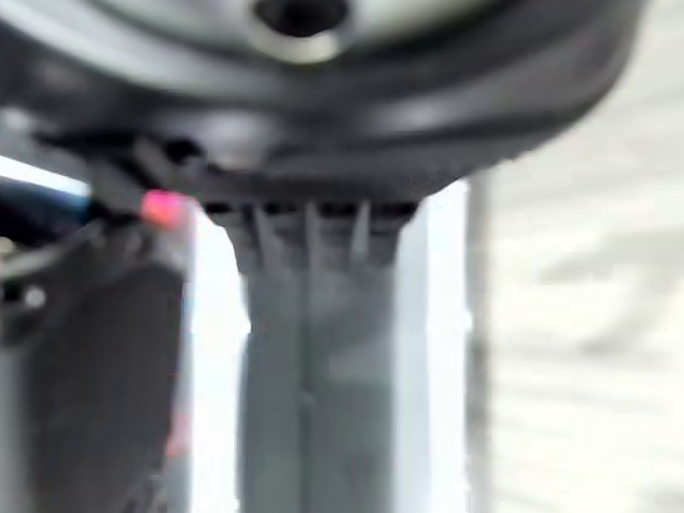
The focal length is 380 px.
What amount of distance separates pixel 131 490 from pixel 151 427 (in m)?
0.018

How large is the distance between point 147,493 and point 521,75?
14.3 cm

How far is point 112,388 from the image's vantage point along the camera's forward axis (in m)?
0.096

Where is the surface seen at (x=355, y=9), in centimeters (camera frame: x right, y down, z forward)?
(0.1, -2.6, 4.2)

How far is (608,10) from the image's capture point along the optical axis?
44mm

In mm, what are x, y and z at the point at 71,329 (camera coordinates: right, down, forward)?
(-59, 16, 80)

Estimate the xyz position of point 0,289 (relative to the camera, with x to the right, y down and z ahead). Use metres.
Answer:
(-0.060, 0.006, 0.064)

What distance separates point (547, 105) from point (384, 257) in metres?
0.068

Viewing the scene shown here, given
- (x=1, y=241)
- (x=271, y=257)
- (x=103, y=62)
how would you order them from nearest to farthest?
(x=103, y=62) → (x=1, y=241) → (x=271, y=257)

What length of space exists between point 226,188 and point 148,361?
67 millimetres

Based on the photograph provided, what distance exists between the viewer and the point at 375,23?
0.043 meters

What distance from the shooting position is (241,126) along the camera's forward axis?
0.164ft

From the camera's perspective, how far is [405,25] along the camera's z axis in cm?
4.3

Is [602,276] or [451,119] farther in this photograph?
[602,276]

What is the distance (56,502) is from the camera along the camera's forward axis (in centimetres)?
7.7

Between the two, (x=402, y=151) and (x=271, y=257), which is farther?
(x=271, y=257)

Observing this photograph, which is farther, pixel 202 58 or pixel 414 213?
pixel 414 213

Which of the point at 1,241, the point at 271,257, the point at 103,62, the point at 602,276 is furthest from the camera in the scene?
the point at 602,276

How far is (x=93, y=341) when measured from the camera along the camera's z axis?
8.6cm

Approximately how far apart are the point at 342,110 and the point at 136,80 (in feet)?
0.079

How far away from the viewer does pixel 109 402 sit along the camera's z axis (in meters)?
0.097

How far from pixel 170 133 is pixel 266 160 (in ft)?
0.043

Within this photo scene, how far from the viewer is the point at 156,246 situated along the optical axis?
0.403 feet
